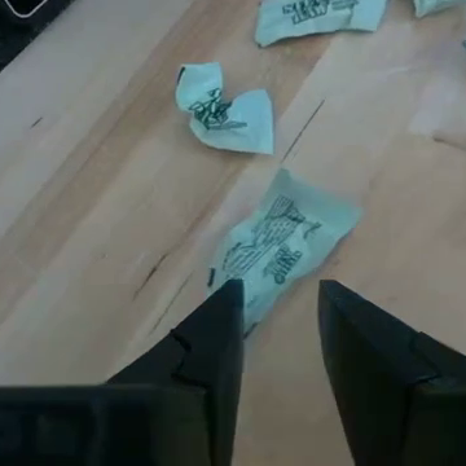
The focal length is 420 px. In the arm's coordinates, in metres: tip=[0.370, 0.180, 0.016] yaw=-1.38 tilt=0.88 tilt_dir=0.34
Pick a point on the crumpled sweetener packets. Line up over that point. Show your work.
Crumpled sweetener packets: at (276, 246)
Going straight down, the gripper lands at: (297, 327)
Gap right in the image ≈ -0.004 m
Gap up in the image ≈ 0.025 m
Image right, in the arm's axes = (cos(yaw), sin(yaw)) = (cos(-1.38), sin(-1.38)) = (0.190, -0.982)
Image up, in the arm's axes = (-sin(yaw), cos(yaw)) = (0.982, 0.190)
Move = gap right · image right + gap up · image up = -0.004 · (0.190, -0.982) + 0.025 · (0.982, 0.190) = (0.024, 0.009) m
New position = tip + move = (0.370, 0.180) + (0.024, 0.009) = (0.394, 0.189) m
Distance to move = √(0.024² + 0.009²) = 0.026 m
Lined up already (within 0.02 m)? 0.026 ≥ 0.02, so no
